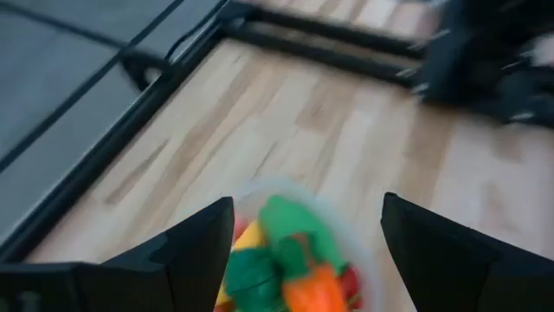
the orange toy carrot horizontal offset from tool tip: Right 1.1 centimeters
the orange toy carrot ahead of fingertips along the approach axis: 4.6 centimeters
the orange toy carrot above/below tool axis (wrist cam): Down 8.8 centimeters
